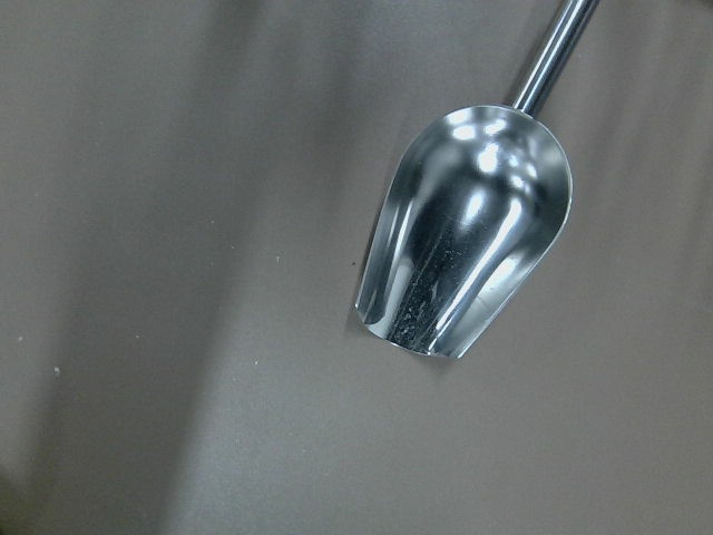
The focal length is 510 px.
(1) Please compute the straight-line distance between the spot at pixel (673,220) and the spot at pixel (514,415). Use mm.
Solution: 162
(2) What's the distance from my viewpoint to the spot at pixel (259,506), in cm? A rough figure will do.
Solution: 31
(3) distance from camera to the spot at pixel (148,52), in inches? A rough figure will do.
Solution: 12
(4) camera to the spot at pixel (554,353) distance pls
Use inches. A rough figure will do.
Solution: 13
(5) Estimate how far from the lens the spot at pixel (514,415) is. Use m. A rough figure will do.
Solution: 0.33
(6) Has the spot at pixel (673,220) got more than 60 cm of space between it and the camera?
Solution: no
